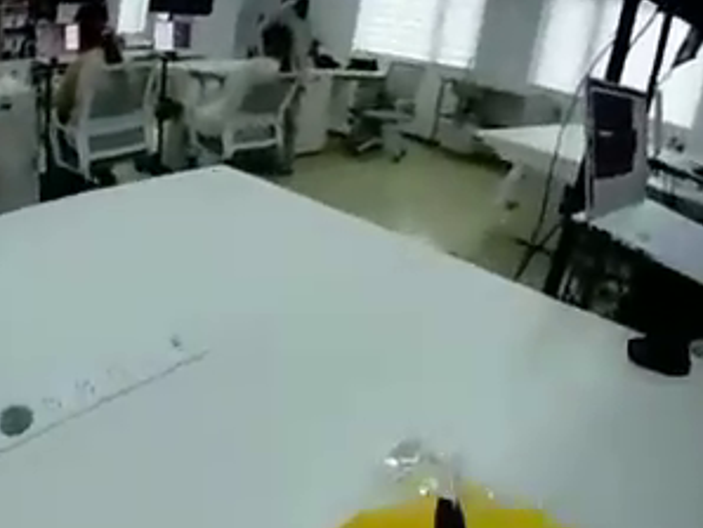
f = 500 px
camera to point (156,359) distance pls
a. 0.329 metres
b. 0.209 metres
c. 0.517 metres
c
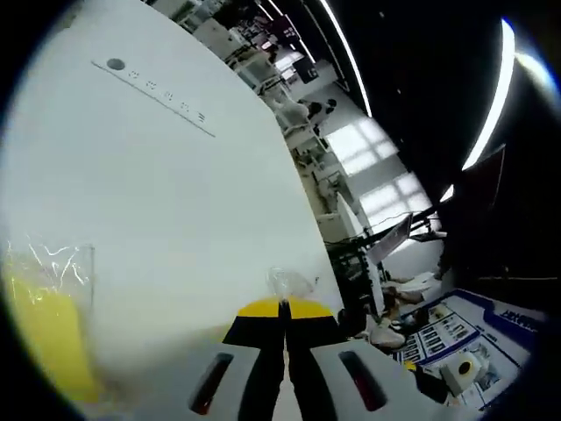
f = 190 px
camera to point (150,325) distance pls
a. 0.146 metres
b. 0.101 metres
b
